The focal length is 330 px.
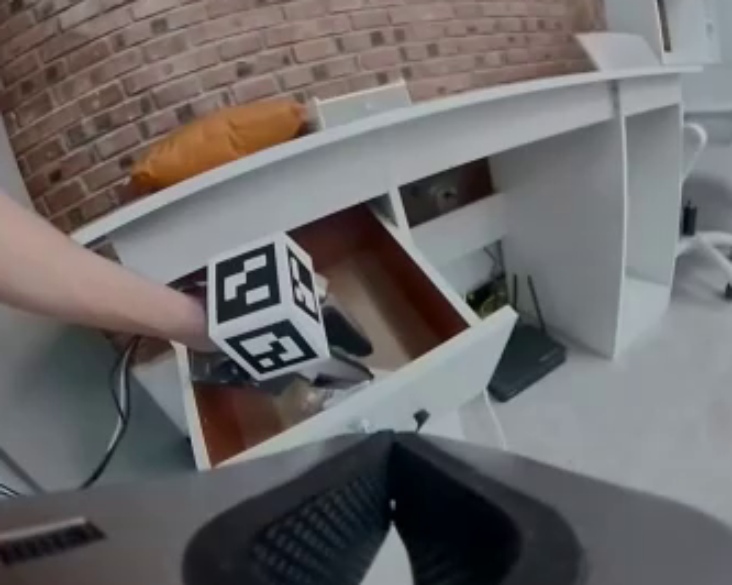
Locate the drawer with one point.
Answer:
(401,280)

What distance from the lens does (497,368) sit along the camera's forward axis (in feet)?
2.880

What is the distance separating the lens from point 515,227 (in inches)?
36.87

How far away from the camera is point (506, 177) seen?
2.851 ft

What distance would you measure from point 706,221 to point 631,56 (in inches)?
27.63

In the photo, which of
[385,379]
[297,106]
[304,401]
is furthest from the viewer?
[297,106]

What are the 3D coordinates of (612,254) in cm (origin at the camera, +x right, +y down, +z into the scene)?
(58.2, -8.5, 66.2)

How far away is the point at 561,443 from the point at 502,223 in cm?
66.1

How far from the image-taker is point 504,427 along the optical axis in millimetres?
779

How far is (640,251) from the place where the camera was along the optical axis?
2.812ft

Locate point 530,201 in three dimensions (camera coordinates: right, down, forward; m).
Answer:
(0.454, -0.250, 0.827)

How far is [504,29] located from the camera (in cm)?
89.5

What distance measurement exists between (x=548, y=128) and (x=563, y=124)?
0.043 m

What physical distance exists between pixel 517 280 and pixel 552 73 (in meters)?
0.852

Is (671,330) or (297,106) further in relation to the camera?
(671,330)

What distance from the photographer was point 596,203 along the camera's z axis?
63.9cm

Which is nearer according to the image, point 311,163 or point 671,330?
point 311,163

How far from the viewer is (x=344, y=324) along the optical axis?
37.1 cm
